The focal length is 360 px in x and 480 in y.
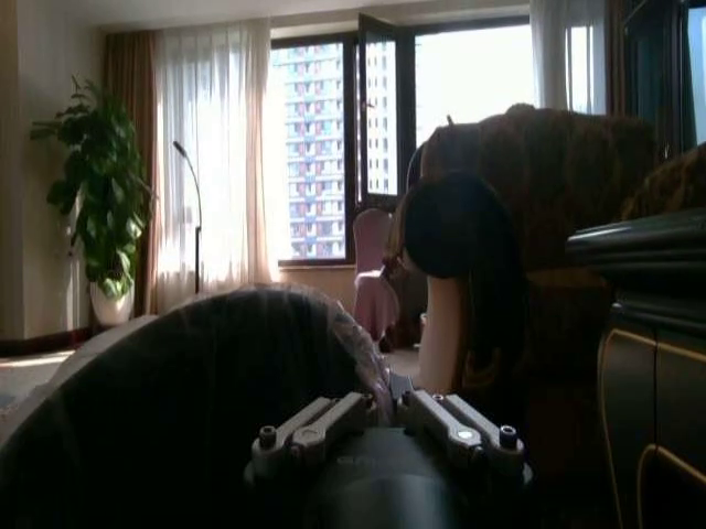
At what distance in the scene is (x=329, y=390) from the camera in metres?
0.234

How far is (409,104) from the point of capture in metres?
3.671

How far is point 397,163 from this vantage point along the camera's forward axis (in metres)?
3.662

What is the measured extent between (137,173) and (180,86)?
943mm

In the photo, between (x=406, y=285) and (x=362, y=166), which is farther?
(x=362, y=166)

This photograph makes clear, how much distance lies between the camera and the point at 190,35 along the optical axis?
12.117 feet

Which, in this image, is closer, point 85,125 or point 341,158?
point 85,125

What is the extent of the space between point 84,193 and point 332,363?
3.462 m

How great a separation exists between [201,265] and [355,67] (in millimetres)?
2201

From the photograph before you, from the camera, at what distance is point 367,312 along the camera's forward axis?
2982 mm

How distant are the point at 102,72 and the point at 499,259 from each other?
4.228 metres

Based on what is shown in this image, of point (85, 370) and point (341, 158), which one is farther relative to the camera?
point (341, 158)

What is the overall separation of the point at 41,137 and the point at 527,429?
362.6cm

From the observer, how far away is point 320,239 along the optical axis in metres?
3.743

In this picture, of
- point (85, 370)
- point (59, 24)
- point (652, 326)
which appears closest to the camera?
point (85, 370)

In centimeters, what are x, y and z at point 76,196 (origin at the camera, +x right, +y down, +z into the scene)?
(-232.2, -47.2, 295.8)

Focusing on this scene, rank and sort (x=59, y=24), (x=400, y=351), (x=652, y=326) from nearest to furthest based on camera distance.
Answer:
1. (x=652, y=326)
2. (x=400, y=351)
3. (x=59, y=24)

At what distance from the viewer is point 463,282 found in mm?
952

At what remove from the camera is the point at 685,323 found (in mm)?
388

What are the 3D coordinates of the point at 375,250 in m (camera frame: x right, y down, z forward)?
(0.187, -0.152, 3.381)

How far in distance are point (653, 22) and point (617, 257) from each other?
345.4 centimetres

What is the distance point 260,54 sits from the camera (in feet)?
11.820

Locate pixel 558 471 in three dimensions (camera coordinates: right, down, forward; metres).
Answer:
(0.509, 0.374, 0.891)
